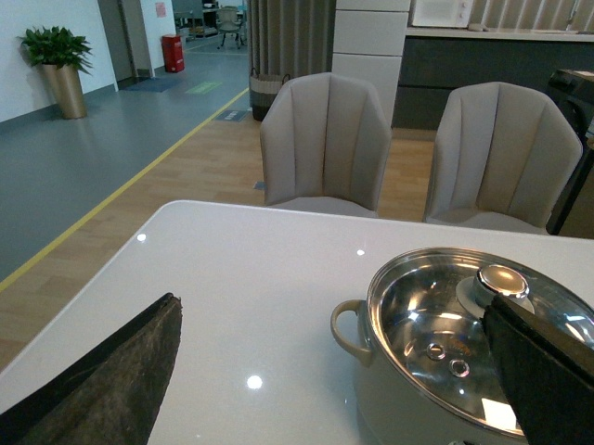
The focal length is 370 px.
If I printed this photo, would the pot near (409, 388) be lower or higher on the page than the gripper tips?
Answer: lower
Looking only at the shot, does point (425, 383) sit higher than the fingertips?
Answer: no
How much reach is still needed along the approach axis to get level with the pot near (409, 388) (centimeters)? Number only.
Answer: 12.6
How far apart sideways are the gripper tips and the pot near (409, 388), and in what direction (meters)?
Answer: right 0.088
